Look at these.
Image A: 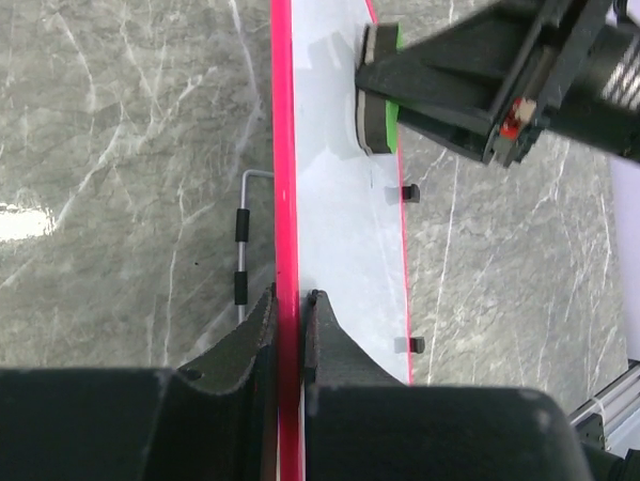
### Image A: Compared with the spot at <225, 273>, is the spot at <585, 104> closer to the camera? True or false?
true

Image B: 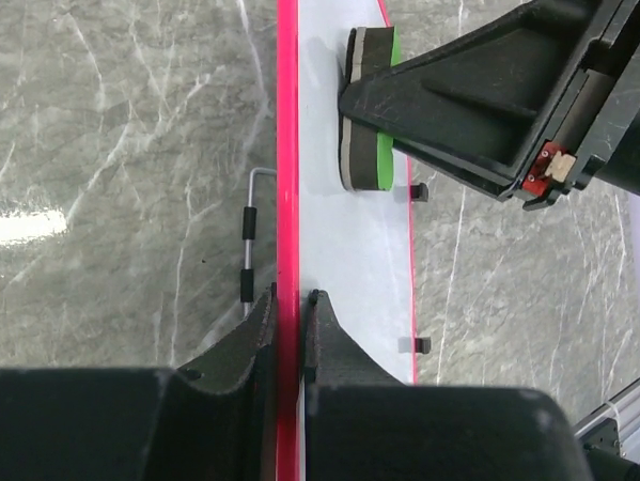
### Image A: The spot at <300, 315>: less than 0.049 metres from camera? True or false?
false

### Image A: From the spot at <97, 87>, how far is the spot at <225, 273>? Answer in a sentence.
The actual distance between the spot at <97, 87> and the spot at <225, 273> is close to 0.158 metres.

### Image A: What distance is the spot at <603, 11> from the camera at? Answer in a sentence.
From the lens, the spot at <603, 11> is about 0.191 metres away.

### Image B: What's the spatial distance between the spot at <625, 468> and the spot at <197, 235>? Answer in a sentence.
The 3D distance between the spot at <625, 468> and the spot at <197, 235> comes to 0.605 metres.

